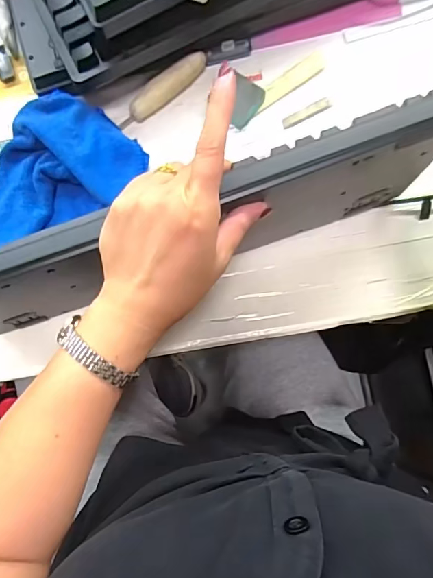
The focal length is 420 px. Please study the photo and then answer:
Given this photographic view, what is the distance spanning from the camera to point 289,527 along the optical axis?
198 mm

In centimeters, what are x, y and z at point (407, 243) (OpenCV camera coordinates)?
(18.9, -4.1, 45.3)

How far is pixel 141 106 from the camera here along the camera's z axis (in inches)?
18.70

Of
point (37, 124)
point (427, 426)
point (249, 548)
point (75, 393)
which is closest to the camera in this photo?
point (249, 548)

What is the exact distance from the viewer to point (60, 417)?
0.885 feet

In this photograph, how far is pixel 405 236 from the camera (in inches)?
17.93

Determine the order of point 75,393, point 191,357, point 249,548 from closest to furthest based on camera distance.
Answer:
point 249,548
point 75,393
point 191,357

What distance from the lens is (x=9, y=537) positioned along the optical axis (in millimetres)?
239

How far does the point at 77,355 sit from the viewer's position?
0.283 metres

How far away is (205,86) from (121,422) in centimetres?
38.4

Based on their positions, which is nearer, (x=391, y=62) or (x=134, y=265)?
(x=134, y=265)

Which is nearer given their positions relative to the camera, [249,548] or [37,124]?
[249,548]

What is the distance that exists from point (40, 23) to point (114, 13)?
0.360 feet

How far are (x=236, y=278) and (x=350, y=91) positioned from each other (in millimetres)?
226

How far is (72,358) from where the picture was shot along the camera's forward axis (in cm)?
28.3

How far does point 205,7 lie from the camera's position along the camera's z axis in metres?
0.431

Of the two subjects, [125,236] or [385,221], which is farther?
[385,221]

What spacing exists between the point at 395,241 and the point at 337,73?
188 mm

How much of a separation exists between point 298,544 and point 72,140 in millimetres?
408

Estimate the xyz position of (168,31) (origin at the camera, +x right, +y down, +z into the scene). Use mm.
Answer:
(-47, -236, 441)

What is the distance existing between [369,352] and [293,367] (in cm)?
17.3

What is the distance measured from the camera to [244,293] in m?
0.447

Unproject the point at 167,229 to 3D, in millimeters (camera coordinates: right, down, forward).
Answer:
(-32, -36, 277)
